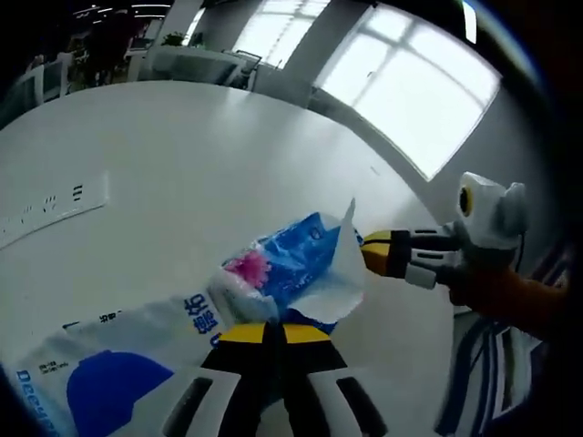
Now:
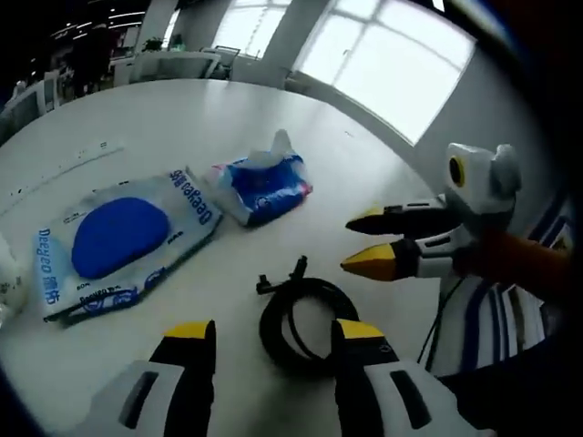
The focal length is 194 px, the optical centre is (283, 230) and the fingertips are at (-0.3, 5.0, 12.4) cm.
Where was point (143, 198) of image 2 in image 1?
[135, 350]
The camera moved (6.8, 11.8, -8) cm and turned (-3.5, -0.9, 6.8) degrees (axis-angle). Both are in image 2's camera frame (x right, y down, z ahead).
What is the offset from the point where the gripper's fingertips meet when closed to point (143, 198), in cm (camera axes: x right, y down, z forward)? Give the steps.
Match in image 1: (135, 350)
Lens distortion: too large to triangulate
Depth by eye ≈ 17.3 cm
Right of the camera ≈ -15.7 cm
Down from the camera ≈ -3.7 cm
Offset = (right, down, depth) - fingertips = (-15.7, -3.7, 17.3) - (-0.3, 5.0, 12.4) = (-15.4, -8.7, 4.9) cm
Between the fingers? no
